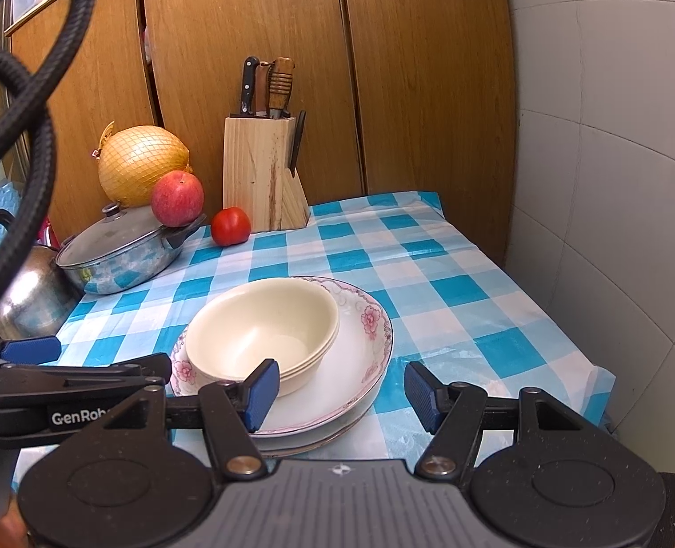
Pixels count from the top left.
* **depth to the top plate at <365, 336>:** 11 inches.
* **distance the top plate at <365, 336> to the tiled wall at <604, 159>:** 21 inches.
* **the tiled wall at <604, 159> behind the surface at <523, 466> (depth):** 14 inches.
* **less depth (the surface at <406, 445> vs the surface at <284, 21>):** The surface at <406, 445>.
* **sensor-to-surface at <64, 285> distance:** 18 inches.
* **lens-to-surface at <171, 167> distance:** 20 inches.
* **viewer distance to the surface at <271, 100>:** 19 inches.
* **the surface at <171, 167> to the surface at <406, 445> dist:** 21 inches.
